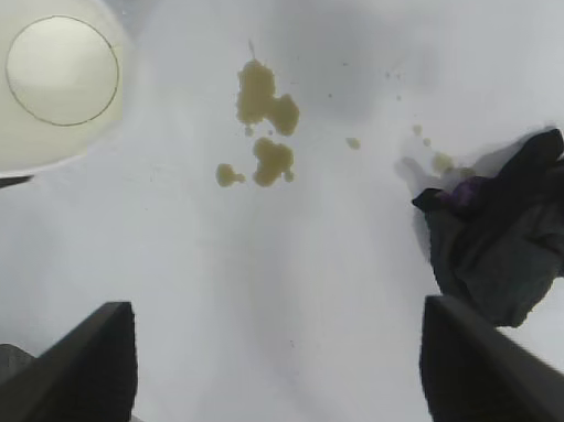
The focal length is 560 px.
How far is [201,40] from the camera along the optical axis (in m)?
0.360

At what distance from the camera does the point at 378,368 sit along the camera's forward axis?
35.4 cm

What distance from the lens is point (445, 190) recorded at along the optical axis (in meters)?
0.314

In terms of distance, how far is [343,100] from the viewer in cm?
32.9

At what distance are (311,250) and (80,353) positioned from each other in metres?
0.268

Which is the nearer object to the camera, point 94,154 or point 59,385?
point 59,385

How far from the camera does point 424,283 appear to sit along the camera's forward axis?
33.2cm

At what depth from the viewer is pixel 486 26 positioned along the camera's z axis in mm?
290

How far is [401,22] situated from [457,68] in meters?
0.040

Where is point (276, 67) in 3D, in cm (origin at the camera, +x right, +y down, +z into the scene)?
(-0.3, -8.7, 34.2)

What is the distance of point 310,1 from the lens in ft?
1.067

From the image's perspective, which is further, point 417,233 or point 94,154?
point 94,154

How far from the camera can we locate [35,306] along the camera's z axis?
46.8 cm

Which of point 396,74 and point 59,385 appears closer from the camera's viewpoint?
point 59,385

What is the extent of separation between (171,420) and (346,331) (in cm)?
16.4

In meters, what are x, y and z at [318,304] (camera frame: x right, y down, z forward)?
(0.023, 0.060, 0.363)

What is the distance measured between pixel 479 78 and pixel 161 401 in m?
0.317
